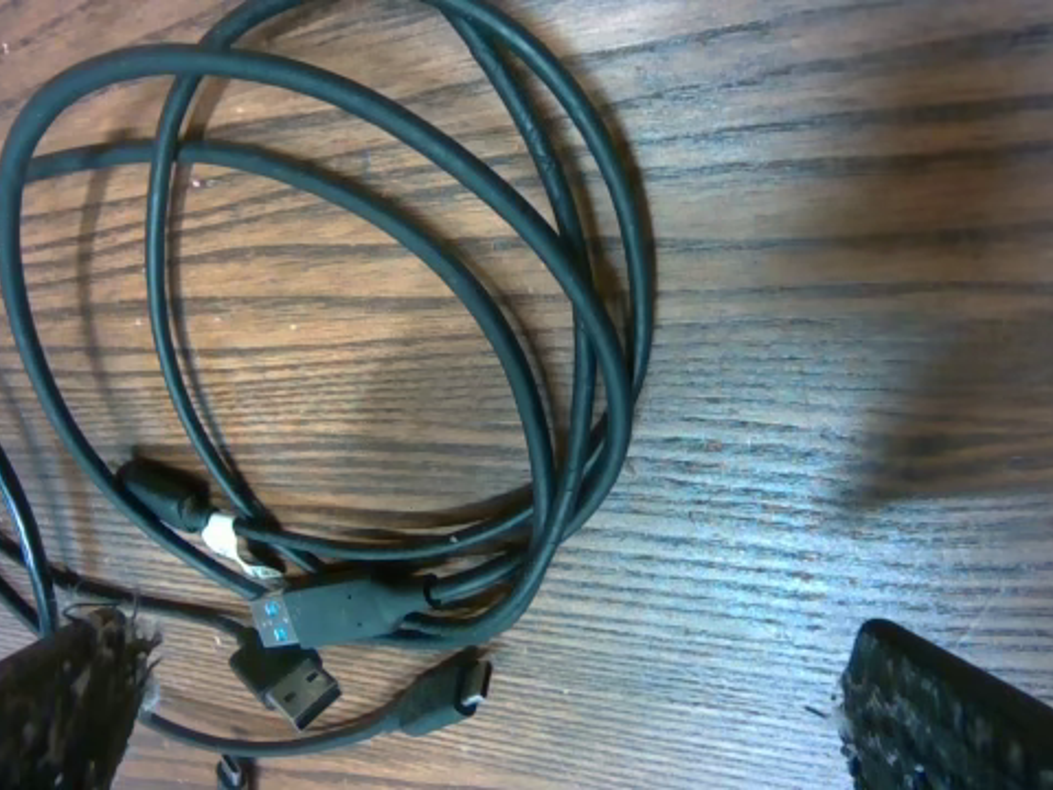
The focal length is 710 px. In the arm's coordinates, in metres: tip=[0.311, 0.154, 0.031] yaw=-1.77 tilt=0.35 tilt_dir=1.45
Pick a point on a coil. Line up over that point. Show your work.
Coil: pixel (575, 330)
Spot straight below the gripper: (572, 511)
Gap right in the picture ≈ -0.002 m
Gap up in the picture ≈ 0.032 m
Picture right, in the arm's axes = (cos(yaw), sin(yaw)) = (cos(-1.77), sin(-1.77)) = (-0.198, -0.980)
Picture up, in the arm's axes = (-sin(yaw), cos(yaw)) = (0.980, -0.198)
Move = gap right · picture right + gap up · picture up = -0.002 · (-0.198, -0.980) + 0.032 · (0.980, -0.198) = (0.032, -0.004) m
Target = tip + move = (0.311, 0.154) + (0.032, -0.004) = (0.343, 0.150) m
Distance to move = √(0.032² + (-0.004)²) = 0.032 m
Lined up before the move (within 0.02 m)? 0.032 ≥ 0.02, so no
